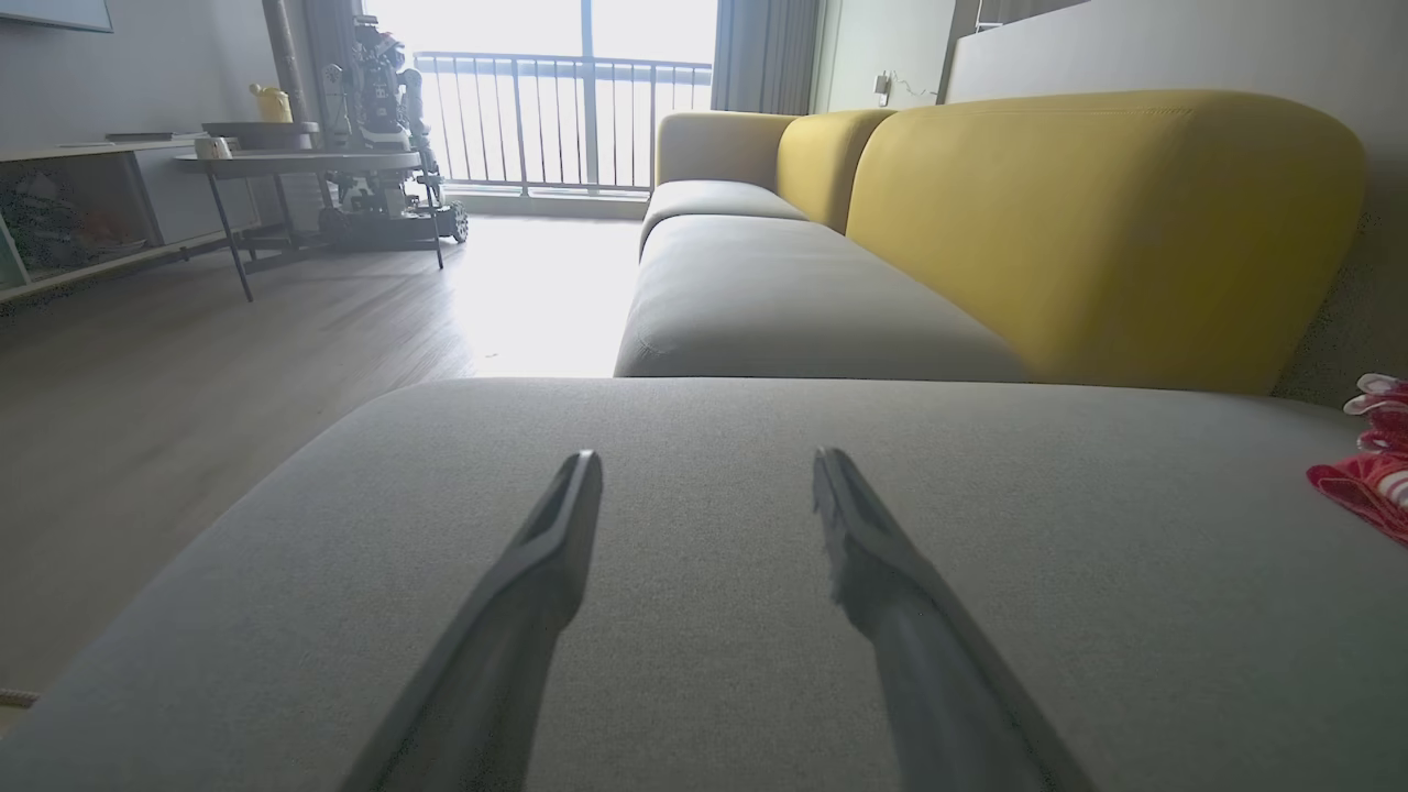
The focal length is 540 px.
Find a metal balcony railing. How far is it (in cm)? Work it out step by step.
Location: (545, 119)
Endpoints: (558, 187), (563, 58)
Size in the image = √((563 − 558)² + (187 − 58)²) = 129 px
Real size ≈ 66.0 cm
Distance from the camera = focal length × real size / size in the image = 540 × 66.0 / 129 = 276.3 cm
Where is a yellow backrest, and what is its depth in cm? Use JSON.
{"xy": [1126, 221], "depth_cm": 60.8}
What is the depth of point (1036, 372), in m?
0.719
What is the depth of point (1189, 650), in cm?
24.9
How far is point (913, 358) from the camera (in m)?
0.719
